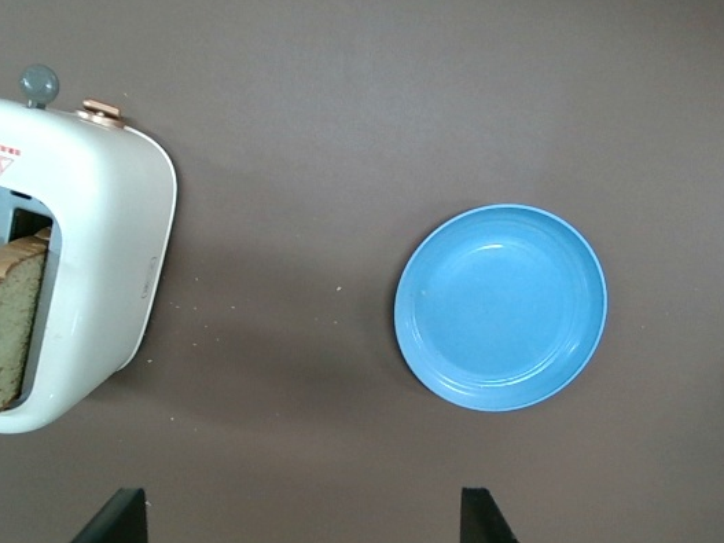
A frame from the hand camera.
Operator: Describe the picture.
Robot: A white toaster holding bread sits at the left of a grey-brown surface scattered with crumbs, with an empty blue plate to the right and two dark gripper fingers at the bottom edge.
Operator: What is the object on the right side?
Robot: It is a round blue plate.
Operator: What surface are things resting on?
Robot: A plain grey-brown tabletop
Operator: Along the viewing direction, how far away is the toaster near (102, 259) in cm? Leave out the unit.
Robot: 35
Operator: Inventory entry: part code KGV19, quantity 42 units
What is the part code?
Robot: KGV19
